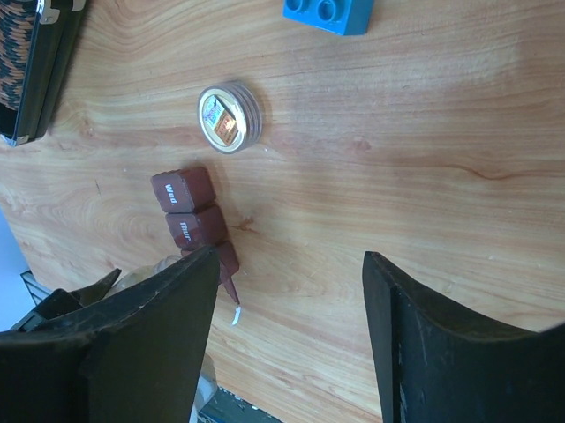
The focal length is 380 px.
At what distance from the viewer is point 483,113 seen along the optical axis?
14.4 cm

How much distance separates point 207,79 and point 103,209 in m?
0.234

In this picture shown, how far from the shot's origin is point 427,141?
0.533ft

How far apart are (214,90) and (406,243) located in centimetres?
13.4

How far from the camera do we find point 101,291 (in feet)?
0.872

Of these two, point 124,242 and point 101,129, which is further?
point 124,242

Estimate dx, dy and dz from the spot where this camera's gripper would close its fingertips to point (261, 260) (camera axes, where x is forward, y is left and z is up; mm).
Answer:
(121, 17, -18)

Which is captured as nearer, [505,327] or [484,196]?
[505,327]

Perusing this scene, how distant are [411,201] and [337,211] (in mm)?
44

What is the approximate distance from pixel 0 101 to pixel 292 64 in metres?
0.308

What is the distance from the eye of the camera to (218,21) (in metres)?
0.209

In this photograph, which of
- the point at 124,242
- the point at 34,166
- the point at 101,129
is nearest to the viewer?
the point at 101,129

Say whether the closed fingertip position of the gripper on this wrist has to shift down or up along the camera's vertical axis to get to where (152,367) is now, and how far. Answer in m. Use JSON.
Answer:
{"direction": "down", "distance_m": 0.019}

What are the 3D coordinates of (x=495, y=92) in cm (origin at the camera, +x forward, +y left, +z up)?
(13.9, -8.1, 4.6)

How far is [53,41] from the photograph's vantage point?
283mm

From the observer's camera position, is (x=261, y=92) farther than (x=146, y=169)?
No

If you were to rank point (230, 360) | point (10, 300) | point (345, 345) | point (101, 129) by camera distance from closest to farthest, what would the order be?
point (345, 345) < point (101, 129) < point (230, 360) < point (10, 300)

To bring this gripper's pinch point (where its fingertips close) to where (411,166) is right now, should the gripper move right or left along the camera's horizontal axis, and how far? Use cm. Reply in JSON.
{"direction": "right", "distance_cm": 5.7}

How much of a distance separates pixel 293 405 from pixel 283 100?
25.8cm

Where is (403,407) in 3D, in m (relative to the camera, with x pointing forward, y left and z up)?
(0.081, -0.027, -0.043)

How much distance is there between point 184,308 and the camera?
0.111 m

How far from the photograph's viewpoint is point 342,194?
0.665 feet

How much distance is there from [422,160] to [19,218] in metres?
0.651

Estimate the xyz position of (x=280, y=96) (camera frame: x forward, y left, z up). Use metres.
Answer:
(0.203, 0.001, 0.062)

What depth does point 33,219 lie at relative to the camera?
1.878 ft

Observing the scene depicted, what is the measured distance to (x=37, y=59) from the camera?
0.952ft

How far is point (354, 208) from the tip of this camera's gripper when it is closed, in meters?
0.066
